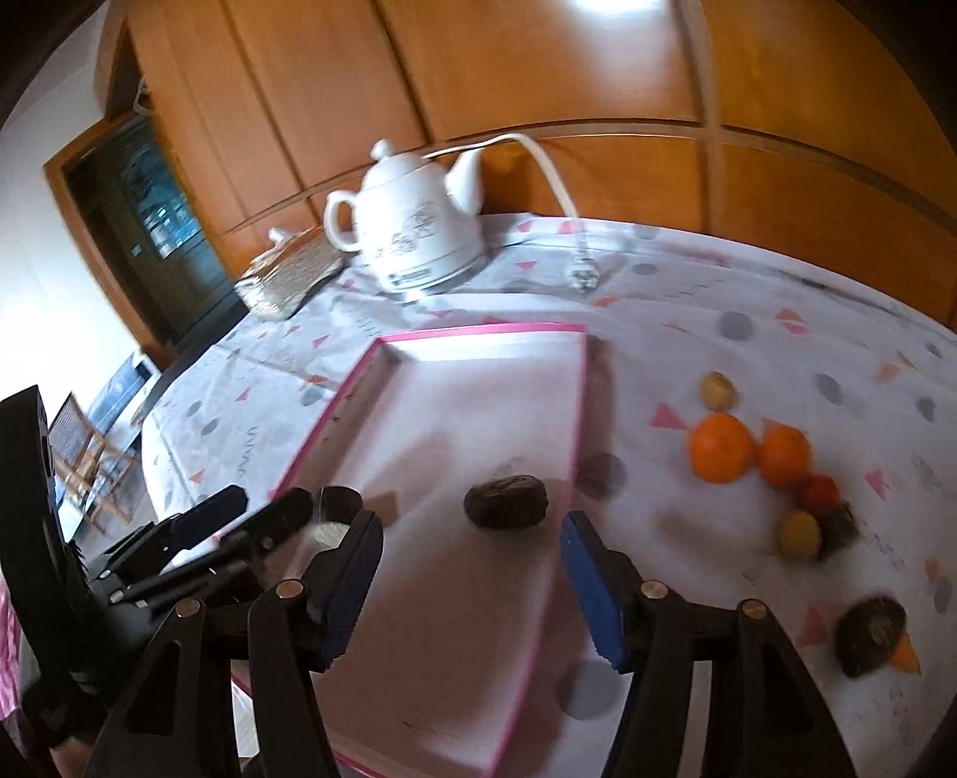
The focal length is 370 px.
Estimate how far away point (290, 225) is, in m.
0.76
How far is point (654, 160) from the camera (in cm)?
29.8
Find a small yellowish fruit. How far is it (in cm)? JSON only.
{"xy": [717, 390], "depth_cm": 20.2}
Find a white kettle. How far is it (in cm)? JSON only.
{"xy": [412, 231], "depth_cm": 36.2}
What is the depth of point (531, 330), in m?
0.27
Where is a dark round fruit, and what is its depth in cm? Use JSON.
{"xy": [505, 501], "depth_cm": 18.2}
